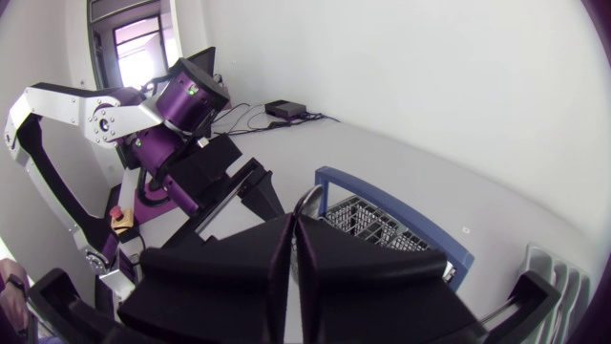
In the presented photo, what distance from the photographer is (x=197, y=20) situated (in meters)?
2.07

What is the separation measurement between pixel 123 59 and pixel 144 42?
521 mm

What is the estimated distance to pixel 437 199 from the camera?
46.1cm

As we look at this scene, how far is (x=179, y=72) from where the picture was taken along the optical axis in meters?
0.17

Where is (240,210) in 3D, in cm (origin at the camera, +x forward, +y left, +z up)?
(52.9, 14.4, -12.6)

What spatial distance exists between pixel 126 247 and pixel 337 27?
1.06m

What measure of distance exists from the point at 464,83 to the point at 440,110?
0.13 meters

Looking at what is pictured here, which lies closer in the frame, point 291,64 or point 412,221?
point 412,221

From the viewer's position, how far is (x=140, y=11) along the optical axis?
2.49 m

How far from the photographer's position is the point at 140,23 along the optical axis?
2.64 meters

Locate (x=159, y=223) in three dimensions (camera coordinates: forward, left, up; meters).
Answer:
(0.503, 0.382, -0.173)

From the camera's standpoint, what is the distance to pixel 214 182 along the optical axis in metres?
0.20

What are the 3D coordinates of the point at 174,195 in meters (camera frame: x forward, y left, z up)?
(0.190, 0.122, -0.034)

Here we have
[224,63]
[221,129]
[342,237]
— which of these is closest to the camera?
[342,237]

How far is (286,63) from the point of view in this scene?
1144 millimetres

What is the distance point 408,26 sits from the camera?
53.0 centimetres

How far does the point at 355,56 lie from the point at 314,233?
845mm

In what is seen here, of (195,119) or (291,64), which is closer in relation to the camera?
(195,119)

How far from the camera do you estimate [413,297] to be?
0.03m

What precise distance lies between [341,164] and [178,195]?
1.758 feet

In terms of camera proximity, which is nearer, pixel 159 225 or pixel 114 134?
pixel 114 134

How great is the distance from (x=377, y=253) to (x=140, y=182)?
27.2cm

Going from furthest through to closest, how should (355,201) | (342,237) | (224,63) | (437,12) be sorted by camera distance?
(224,63) → (437,12) → (355,201) → (342,237)
